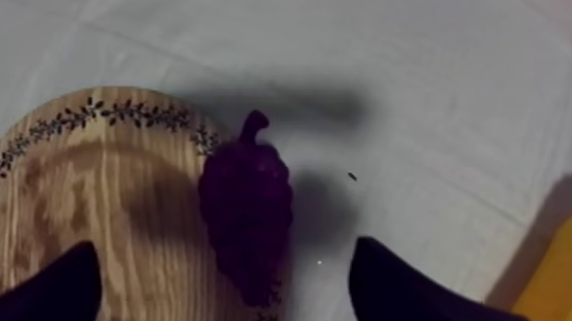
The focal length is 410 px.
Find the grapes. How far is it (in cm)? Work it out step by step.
Position in the image: (245, 202)
Edges: (204, 218), (292, 202)
Size in pixels = √((292 − 204)² + (218 − 202)²) = 89 px
Actual size ≈ 5.9 cm
Distance from the camera = focal length × actual size / size in pixels = 410 × 5.9 / 89 = 27.2 cm
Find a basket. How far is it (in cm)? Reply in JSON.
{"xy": [563, 290], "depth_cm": 22.5}
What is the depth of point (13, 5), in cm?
35.7
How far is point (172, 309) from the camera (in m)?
0.31
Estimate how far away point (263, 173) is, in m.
0.26
